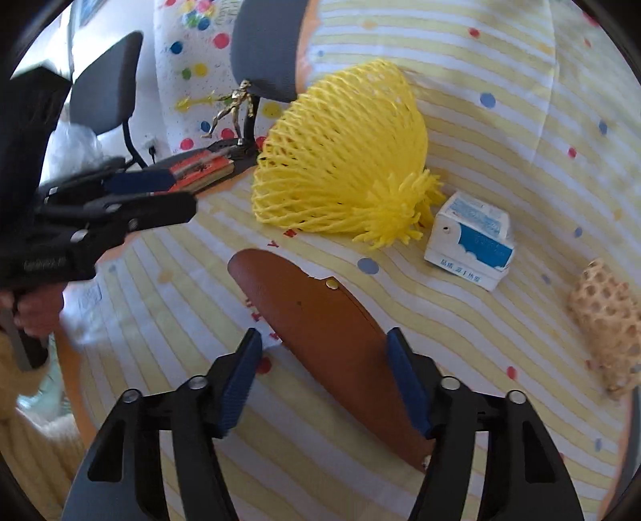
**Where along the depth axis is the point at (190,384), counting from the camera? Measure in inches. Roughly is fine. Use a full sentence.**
The camera is separated from the point at (190,384) by 3 in.

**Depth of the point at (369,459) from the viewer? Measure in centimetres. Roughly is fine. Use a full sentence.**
Relative to the camera, the point at (369,459) sits at a depth of 9 cm.

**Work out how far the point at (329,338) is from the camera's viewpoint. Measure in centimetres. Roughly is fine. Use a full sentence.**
In camera coordinates, the point at (329,338) has a depth of 12 cm.

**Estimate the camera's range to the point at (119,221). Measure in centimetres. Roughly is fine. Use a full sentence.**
In camera coordinates, the point at (119,221) has a depth of 8 cm.

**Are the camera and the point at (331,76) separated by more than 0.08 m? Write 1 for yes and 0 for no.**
1

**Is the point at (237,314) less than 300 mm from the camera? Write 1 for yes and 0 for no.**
1

